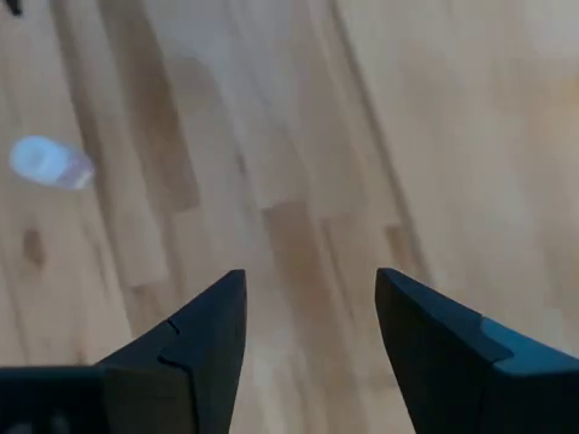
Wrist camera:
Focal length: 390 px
What's the depth of the spot at 355,146 in this frame? -> 31.8 cm.
how far away is the spot at 235,19 from the camera in this shot -> 34.2 cm.
Compute the depth of the spot at 280,329 in camera coordinates. -> 31.4 cm.
Is the spot at 83,35 out past 10 cm from the camera? Write 1 for yes and 0 for no. -> 1
Please tell me the depth of the spot at 270,124 as seen from the camera. -> 32.9 cm.
distance camera the spot at 292,24 -> 34.0 cm.
